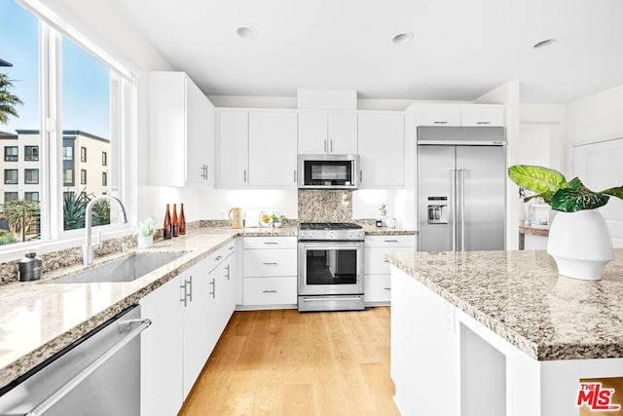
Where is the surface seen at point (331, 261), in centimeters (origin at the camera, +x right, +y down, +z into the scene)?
(21, 57, 346)

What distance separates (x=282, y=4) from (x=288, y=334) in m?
2.58

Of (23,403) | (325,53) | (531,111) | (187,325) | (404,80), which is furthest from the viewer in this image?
(531,111)

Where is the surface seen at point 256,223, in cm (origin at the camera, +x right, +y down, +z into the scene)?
(-66, 19, 394)

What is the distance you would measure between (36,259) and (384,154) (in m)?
3.29

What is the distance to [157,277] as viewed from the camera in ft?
4.86

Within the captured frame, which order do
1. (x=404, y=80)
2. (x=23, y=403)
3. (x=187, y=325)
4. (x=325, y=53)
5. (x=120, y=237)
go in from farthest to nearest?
(x=404, y=80)
(x=325, y=53)
(x=120, y=237)
(x=187, y=325)
(x=23, y=403)

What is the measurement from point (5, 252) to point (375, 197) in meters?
3.51

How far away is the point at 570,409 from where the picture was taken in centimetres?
70

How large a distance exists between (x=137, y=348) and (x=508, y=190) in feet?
12.4

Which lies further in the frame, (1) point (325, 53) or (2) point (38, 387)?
(1) point (325, 53)

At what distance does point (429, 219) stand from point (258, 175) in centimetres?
198

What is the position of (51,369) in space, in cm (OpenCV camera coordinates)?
(-67, 42, 84)

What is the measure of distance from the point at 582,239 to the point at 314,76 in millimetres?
2875

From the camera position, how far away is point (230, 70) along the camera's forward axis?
3273 mm

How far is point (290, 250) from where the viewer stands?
3469 millimetres

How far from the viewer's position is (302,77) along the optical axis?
11.3ft

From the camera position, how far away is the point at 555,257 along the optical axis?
4.09ft

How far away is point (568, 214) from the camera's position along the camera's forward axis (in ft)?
3.86

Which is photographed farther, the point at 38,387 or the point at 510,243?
the point at 510,243

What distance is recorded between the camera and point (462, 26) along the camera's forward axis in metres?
2.46

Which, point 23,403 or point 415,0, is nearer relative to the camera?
point 23,403

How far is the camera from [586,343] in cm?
68
